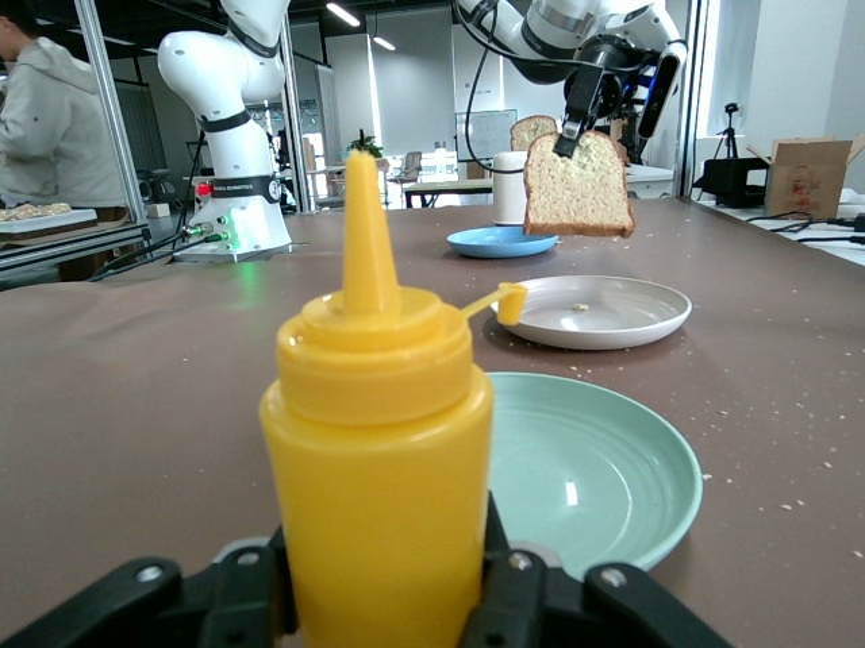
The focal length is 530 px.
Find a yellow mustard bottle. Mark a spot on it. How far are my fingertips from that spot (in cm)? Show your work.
Where the fingertips would meet: at (401, 516), depth ≈ 16.4 cm
Yellow mustard bottle: at (376, 411), depth ≈ 8.6 cm
Ahead = object depth − fingertip depth = 8.6 − 16.4 = -7.8 cm
Right of the fingertips ≈ 0.1 cm
Down from the fingertips ≈ -4.6 cm
Total distance = √(ahead² + right² + down²) = √((-7.8)² + 0.1² + (-4.6)²) = 9.1 cm
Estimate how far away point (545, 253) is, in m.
0.892
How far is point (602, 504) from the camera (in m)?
0.263
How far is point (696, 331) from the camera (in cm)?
50.4
